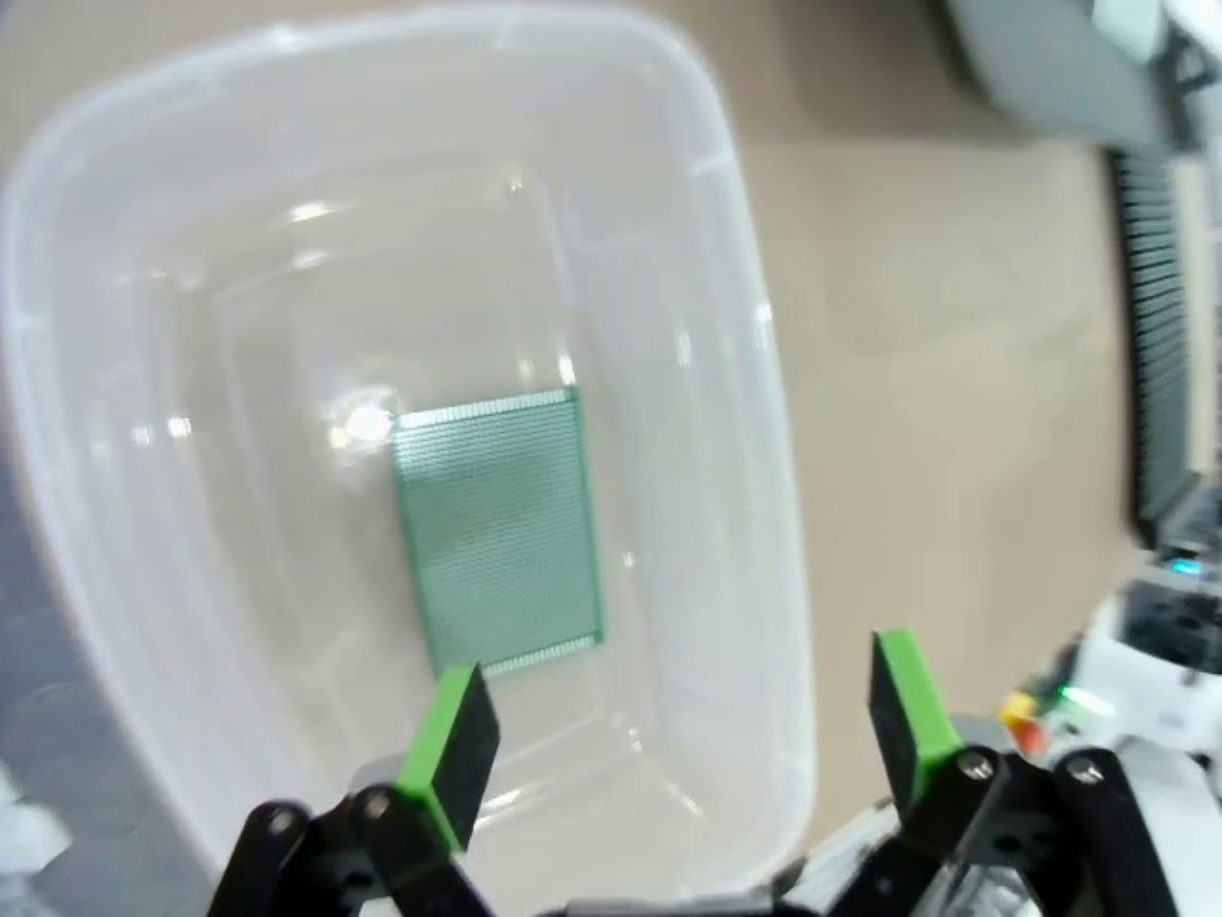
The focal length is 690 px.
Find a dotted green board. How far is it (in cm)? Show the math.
Position in the image: (489, 472)
Edge pixels: (410, 549), (591, 522)
Apparent span = sqrt((591 - 410)**2 + (549 - 522)**2) = 183 px
Physical span ~ 8.1 cm
Distance from the camera = focal length * physical span / apparent span = 690 * 8.1 / 183 = 30.5 cm
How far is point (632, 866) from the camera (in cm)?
35.5
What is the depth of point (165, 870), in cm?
23.6
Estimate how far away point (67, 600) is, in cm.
21.2
